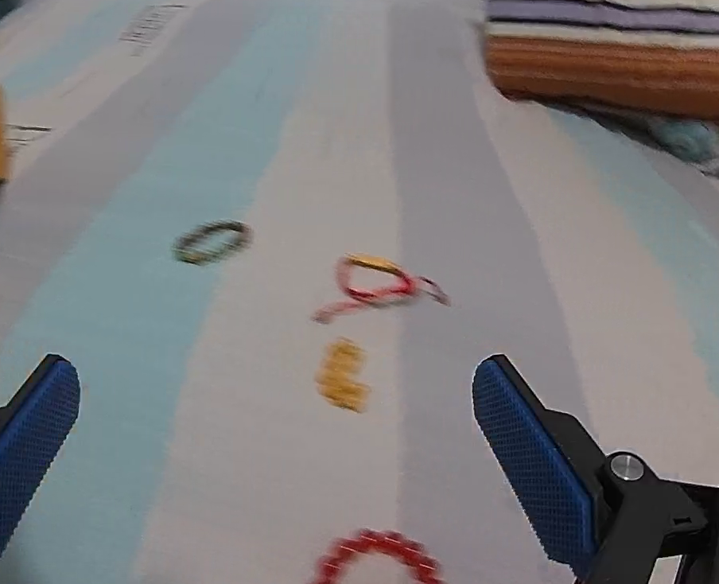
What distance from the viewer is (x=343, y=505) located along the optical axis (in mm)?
270

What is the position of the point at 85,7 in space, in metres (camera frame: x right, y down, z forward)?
(-0.660, -0.693, 0.912)

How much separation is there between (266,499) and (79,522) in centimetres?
11.3

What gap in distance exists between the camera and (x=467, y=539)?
260mm

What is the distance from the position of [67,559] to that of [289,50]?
860 mm

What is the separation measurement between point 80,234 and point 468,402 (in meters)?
0.369

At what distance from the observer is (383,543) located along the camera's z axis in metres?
0.255

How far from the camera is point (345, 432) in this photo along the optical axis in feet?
1.002

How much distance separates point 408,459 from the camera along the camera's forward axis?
0.973 ft

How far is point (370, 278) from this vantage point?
408 mm

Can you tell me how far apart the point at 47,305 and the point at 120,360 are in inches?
3.56

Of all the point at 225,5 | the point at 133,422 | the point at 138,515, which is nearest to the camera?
the point at 138,515

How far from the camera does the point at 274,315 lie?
36.8cm

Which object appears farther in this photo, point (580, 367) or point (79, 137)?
point (79, 137)

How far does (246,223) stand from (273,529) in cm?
28.4

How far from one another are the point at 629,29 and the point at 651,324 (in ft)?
1.774

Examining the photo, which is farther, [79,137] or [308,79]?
[308,79]

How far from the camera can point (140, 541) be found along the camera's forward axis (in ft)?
0.760

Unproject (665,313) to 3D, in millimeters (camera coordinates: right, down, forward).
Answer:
(303, 32, 414)

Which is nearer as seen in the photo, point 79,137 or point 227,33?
point 79,137

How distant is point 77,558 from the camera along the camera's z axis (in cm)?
21.4

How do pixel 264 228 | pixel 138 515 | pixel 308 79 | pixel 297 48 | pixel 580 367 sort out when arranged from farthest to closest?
pixel 297 48, pixel 308 79, pixel 264 228, pixel 580 367, pixel 138 515

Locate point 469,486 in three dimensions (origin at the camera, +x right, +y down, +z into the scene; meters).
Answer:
(0.072, 0.123, 0.286)
